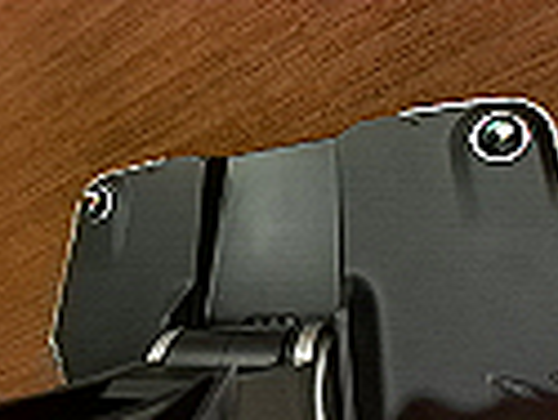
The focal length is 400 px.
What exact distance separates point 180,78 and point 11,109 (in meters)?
0.458

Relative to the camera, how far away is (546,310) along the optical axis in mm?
352

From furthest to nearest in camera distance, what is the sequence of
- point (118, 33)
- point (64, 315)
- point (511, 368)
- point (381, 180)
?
1. point (118, 33)
2. point (64, 315)
3. point (381, 180)
4. point (511, 368)

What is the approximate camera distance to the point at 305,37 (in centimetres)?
68.8

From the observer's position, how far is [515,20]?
0.581m

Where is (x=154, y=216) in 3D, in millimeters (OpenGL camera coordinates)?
(-168, -9, -559)

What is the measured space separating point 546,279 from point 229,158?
1.327 feet

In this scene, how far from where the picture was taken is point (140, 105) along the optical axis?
911 mm

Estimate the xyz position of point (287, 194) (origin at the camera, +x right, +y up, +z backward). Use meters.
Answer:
(0.012, 0.020, -0.511)

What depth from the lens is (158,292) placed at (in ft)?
1.715

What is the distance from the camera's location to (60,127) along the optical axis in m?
0.971

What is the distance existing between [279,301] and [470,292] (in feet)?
0.676

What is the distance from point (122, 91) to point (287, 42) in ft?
1.395

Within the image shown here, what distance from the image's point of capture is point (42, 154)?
3.203 feet

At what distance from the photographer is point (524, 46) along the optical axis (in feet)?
1.933

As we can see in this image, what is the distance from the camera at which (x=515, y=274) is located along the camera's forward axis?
0.369 m

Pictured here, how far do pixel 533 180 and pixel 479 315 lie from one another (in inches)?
5.52

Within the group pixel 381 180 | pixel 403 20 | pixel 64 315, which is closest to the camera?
pixel 381 180

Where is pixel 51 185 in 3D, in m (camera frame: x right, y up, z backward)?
(-0.508, 0.055, -0.942)

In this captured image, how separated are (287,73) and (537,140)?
0.487m

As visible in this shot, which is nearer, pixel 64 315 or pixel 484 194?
pixel 484 194

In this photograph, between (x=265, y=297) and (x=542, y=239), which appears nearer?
(x=542, y=239)

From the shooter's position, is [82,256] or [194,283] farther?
[82,256]
